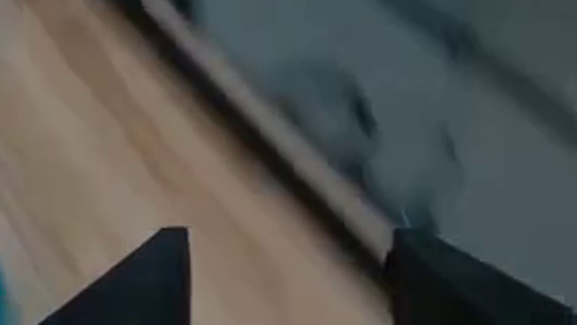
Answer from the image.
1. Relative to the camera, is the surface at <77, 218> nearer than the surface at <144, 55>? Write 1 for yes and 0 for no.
1
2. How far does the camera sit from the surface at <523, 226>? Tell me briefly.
Roughly 1.56 meters from the viewpoint.
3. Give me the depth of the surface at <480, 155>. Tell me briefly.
Close to 1.67 meters.
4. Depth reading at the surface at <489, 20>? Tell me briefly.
1.94 meters from the camera.
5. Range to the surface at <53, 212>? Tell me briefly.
Estimated at 0.49 meters.
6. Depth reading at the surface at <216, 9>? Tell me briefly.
Maybe 1.91 meters.
